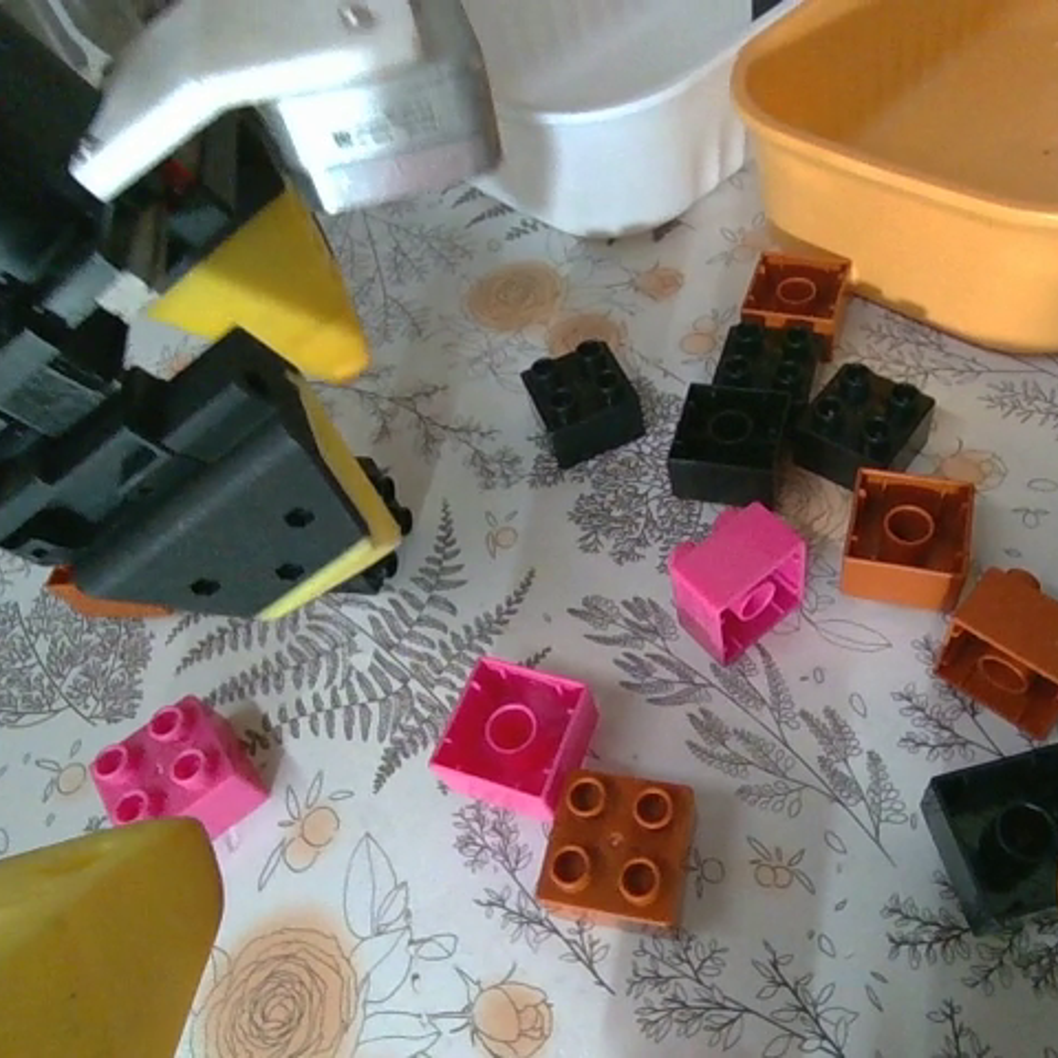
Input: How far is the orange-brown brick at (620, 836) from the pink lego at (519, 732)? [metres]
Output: 0.037 metres
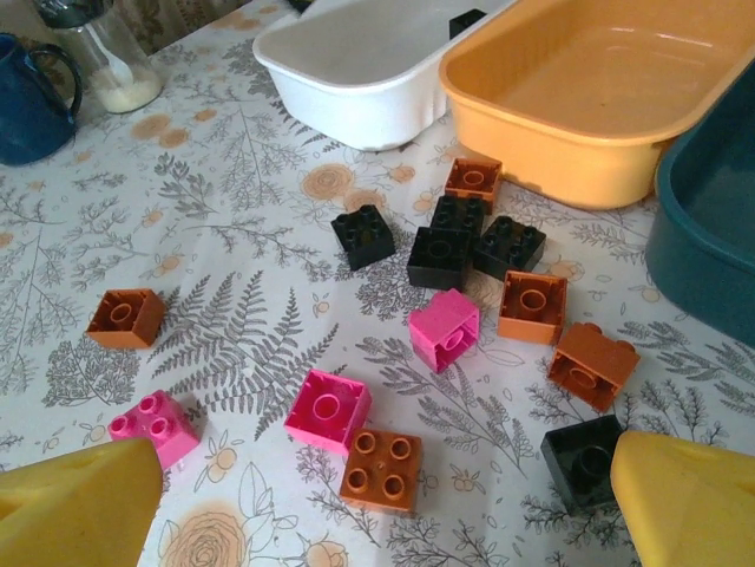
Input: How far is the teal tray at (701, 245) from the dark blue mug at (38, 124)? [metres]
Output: 0.519 metres
